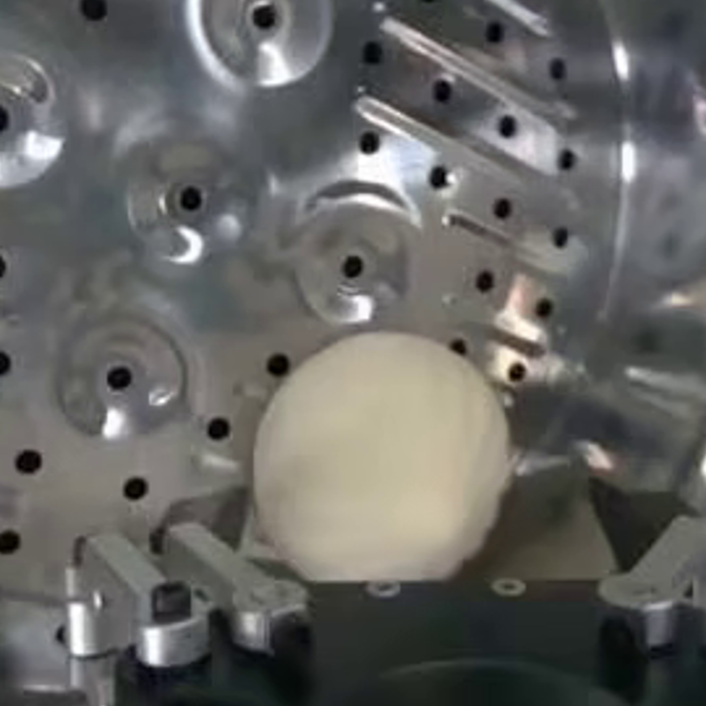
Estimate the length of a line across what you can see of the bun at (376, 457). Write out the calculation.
Real size ≈ 7.5 cm
Edges: (254, 457), (511, 457)
Size in pixels = 511 - 254 = 257 px
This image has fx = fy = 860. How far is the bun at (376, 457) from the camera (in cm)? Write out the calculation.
Distance from the camera = focal length * real size / size in pixels = 860 * 7.5 / 257 = 25.1 cm
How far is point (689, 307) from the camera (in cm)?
25.2
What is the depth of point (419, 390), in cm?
24.8
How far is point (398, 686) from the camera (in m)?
0.138
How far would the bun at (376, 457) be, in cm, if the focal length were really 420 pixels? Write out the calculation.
Distance from the camera = focal length * real size / size in pixels = 420 * 7.5 / 257 = 12.3 cm
